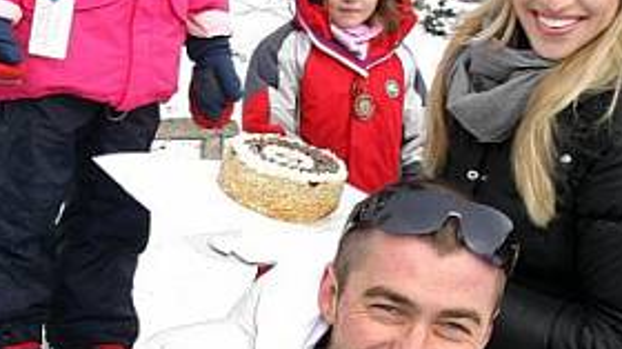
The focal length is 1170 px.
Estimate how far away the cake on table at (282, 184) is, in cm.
272.7
